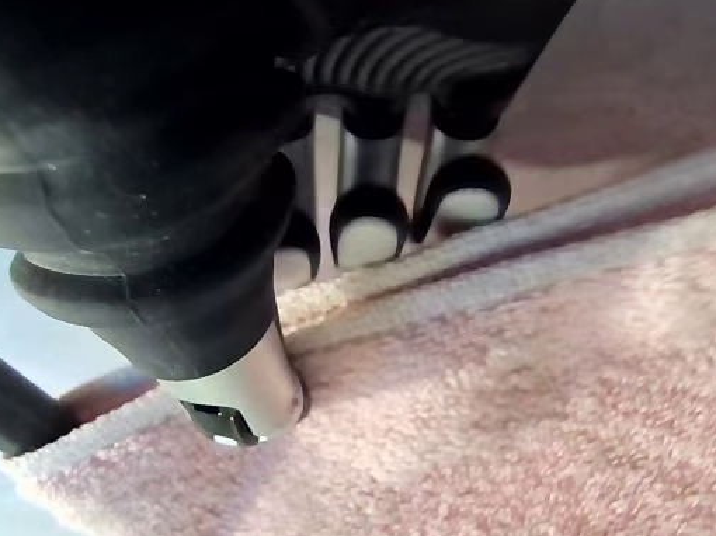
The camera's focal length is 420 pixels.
ok so the point at (34, 89) and the point at (445, 518), which one is further away from the camera in this shot
Answer: The point at (445, 518).
Check which of the point at (225, 271) and the point at (61, 474) is farther from the camera.
Answer: The point at (61, 474).
Estimate, in the real 3D scene, the distance from the point at (346, 45) to the point at (34, 89). (Unit: centimeters)
Answer: About 5 cm.
